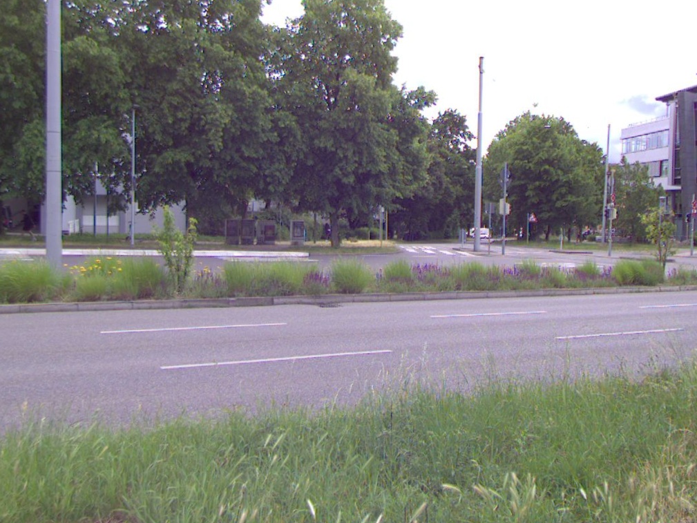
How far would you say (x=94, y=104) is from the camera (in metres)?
31.3

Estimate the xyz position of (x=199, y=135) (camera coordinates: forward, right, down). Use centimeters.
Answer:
(3153, -699, -567)

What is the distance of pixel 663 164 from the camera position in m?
71.5

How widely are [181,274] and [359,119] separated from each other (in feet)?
67.9

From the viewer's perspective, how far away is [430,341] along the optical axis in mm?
9487

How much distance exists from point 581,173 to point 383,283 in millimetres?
49587

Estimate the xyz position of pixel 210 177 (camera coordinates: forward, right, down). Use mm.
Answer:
(32994, -6752, -3925)

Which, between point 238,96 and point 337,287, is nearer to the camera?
point 337,287

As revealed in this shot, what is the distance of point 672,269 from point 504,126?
168 ft

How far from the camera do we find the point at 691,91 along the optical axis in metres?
68.0

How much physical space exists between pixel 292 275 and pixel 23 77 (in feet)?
63.2

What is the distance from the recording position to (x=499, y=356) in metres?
8.27

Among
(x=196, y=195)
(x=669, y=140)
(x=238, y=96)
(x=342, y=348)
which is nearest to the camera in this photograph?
(x=342, y=348)

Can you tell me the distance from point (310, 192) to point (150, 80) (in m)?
12.0

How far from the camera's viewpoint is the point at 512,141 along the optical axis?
63.2m

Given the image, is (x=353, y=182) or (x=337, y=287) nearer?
(x=337, y=287)

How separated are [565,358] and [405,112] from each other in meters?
27.9

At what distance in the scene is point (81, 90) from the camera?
3109 cm

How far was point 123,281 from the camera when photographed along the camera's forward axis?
1366cm

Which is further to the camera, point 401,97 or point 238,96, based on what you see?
point 401,97

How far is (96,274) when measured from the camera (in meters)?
13.4

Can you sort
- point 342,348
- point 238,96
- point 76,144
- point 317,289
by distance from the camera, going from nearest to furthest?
point 342,348
point 317,289
point 76,144
point 238,96

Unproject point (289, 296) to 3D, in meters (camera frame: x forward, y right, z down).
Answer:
(14.93, -1.31, 0.72)
